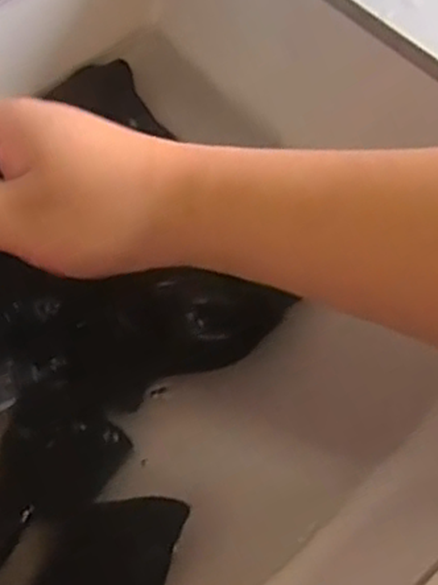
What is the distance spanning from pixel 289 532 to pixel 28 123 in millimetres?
196

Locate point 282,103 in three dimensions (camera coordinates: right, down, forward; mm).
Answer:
(33, -99, 407)

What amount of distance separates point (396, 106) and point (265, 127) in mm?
82

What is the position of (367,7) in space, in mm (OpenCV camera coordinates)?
(66, -128, 349)

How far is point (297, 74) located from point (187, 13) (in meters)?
0.08

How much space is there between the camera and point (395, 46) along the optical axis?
348 millimetres

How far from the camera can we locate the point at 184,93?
0.44 metres

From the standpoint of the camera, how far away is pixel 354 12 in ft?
1.16

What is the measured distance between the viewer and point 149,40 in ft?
1.44

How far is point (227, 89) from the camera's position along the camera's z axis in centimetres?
42.6

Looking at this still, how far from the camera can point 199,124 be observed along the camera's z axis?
1.456 ft

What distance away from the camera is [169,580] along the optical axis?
0.32 m

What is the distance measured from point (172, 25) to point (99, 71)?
0.159ft

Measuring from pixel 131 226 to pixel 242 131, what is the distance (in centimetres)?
16.9

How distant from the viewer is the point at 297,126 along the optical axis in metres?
0.41

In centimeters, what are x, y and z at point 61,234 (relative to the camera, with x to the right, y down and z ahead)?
(-5.9, -2.2, 28.6)

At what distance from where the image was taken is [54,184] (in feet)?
0.92
